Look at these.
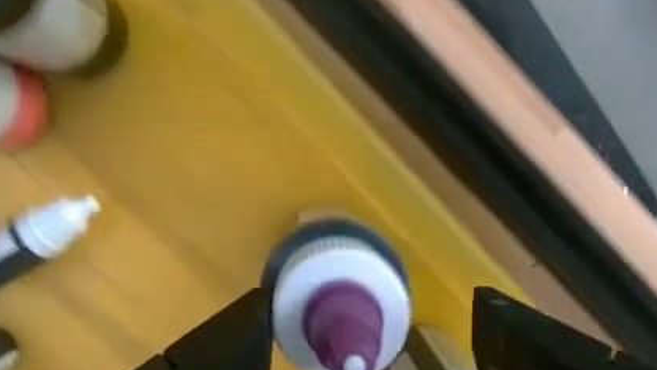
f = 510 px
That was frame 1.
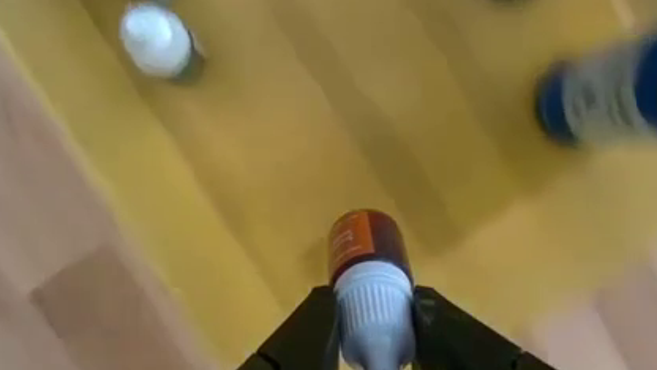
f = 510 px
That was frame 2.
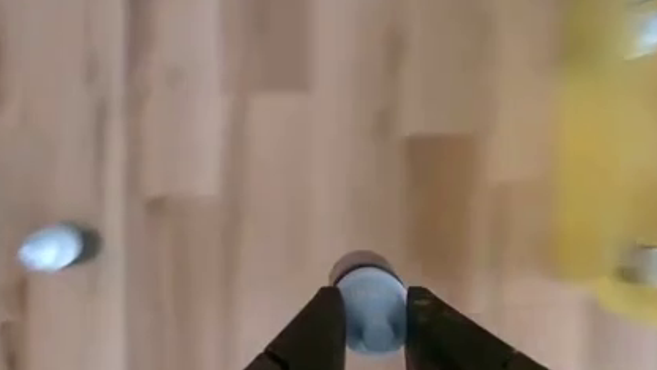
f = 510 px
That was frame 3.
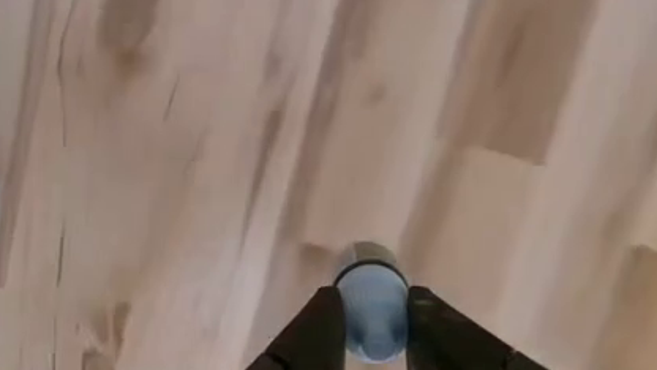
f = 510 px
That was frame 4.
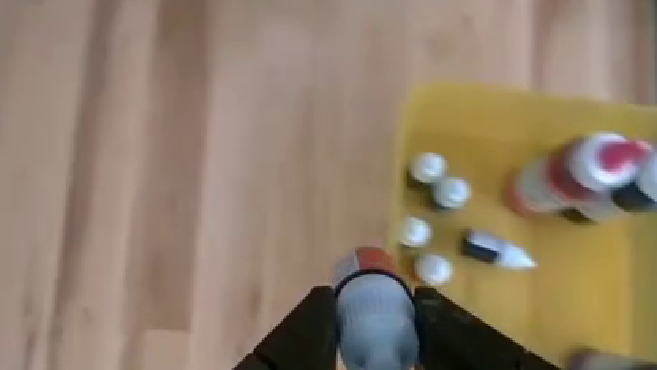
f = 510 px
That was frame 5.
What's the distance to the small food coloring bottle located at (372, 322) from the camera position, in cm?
10.0 cm
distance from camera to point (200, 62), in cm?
36.6 cm
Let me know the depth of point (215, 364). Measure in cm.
32.6 cm
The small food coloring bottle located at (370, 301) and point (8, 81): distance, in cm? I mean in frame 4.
15.3 cm
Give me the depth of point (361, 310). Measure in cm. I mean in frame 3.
10.6 cm
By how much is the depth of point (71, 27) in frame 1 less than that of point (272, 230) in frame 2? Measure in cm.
4.0 cm
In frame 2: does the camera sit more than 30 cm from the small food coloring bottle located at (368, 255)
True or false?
false
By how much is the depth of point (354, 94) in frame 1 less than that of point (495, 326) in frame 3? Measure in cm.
6.6 cm
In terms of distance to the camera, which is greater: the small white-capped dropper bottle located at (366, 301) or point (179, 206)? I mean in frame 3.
point (179, 206)
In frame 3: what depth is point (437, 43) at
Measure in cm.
26.4 cm
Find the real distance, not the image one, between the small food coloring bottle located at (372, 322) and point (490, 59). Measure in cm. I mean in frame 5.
32.3 cm
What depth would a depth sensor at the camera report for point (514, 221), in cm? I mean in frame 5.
35.4 cm
